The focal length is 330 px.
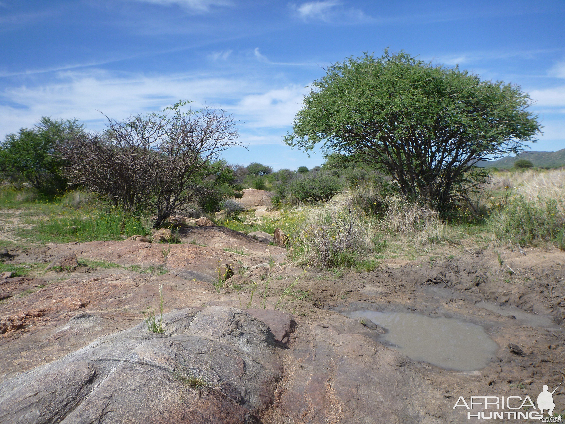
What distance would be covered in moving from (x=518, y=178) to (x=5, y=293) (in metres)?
19.1

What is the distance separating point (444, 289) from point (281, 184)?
610 inches

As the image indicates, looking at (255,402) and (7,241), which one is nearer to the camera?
(255,402)

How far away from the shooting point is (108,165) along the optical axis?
944 cm

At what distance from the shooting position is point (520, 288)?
527cm

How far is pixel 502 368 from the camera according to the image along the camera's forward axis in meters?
3.42

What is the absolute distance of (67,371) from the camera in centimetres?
231

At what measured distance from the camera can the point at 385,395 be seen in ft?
9.51

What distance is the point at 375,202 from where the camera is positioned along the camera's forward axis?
10.3 meters

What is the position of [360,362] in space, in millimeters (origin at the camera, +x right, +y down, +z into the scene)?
(780, 1508, 3318)

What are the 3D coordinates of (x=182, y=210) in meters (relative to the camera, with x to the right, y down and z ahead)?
(-3.17, -0.06, 10.56)

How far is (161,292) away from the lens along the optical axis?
347 centimetres

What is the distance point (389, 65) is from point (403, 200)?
370 centimetres

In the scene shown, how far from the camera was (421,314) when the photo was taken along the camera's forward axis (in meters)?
4.80

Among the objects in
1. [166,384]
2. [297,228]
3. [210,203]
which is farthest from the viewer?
[210,203]

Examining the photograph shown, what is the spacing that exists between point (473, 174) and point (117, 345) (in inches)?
406

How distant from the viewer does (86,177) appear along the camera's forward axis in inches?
387

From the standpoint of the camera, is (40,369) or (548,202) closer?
(40,369)

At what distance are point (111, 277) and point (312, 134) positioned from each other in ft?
21.4

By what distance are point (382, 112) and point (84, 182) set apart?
9.04 metres

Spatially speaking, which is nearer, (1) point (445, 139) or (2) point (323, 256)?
(2) point (323, 256)

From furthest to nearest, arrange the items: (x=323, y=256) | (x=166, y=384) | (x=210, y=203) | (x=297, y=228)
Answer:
(x=210, y=203) > (x=297, y=228) > (x=323, y=256) > (x=166, y=384)

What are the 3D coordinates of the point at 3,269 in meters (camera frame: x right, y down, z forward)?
(-4.84, 0.99, 5.75)
